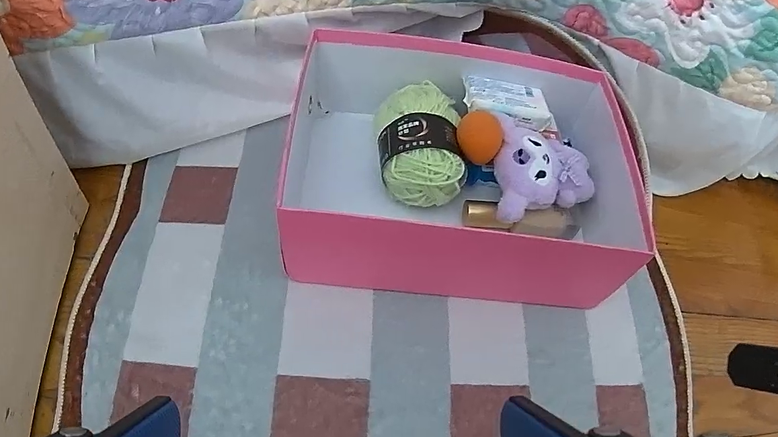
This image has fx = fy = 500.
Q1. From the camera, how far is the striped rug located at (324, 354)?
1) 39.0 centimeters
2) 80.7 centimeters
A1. 1

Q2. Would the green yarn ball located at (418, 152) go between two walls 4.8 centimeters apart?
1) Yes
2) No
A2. 2

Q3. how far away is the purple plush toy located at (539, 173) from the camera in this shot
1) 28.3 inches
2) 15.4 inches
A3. 2

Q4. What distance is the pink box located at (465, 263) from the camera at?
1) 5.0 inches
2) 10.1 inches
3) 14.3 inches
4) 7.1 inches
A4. 3

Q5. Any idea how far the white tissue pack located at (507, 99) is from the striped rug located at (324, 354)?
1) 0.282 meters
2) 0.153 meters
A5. 1

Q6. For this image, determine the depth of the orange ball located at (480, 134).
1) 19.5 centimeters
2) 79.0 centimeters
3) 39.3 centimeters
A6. 3

